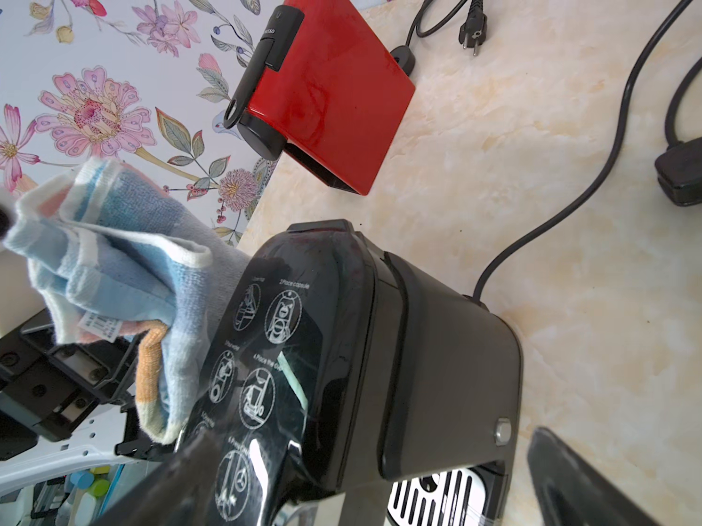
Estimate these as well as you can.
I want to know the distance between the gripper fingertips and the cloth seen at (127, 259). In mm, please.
About 138 millimetres from the cloth seen at (127, 259).
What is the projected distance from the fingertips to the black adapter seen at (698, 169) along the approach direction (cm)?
Around 17.0 centimetres forward.
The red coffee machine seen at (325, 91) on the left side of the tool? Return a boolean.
true
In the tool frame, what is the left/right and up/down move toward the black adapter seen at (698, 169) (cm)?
Go 23.0 centimetres right and 4.8 centimetres up.
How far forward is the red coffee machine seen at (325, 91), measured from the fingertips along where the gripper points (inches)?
Around 15.6 inches forward.
